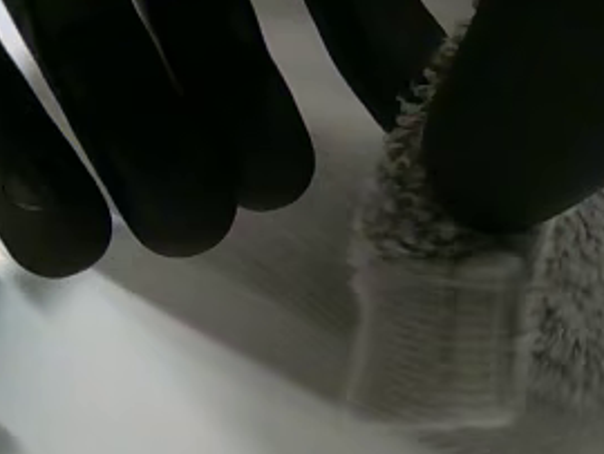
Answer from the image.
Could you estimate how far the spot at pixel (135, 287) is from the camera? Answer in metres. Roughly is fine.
0.28
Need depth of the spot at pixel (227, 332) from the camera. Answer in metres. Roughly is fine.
0.26
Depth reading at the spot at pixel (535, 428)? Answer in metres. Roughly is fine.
0.20
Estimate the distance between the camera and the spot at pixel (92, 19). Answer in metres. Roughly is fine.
0.12
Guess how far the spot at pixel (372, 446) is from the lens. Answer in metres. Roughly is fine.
0.22
